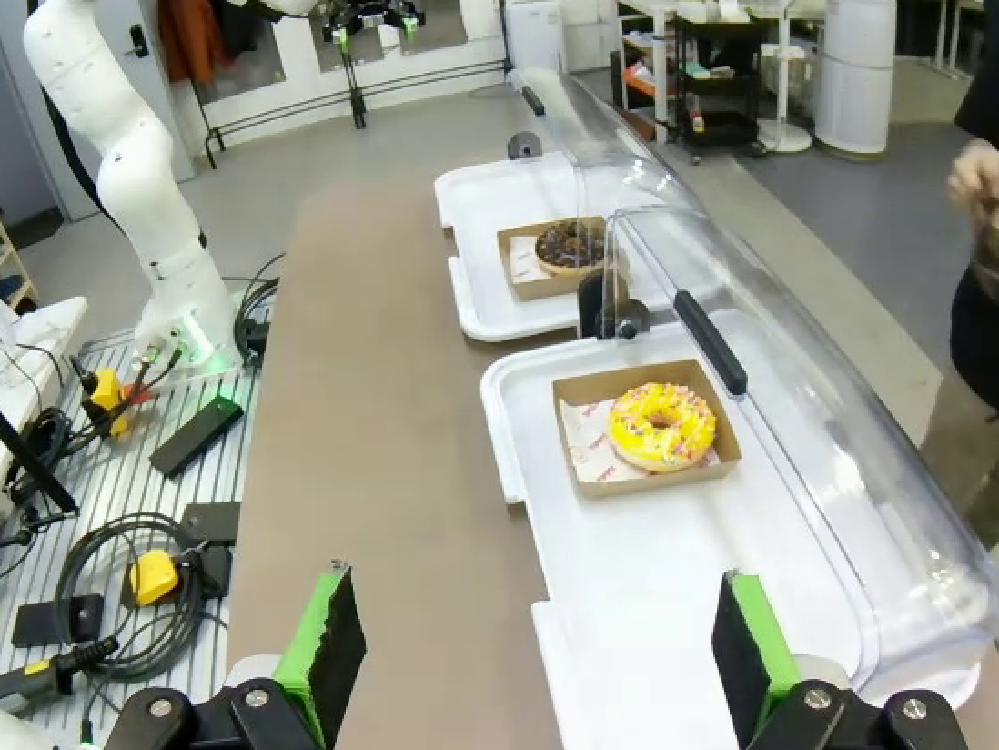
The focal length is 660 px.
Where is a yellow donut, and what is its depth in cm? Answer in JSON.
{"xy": [663, 426], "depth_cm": 56.7}
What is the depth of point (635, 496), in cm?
54.3
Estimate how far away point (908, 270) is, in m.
2.169
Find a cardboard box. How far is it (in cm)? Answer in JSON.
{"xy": [590, 390], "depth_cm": 62.1}
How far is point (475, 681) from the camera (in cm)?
45.3
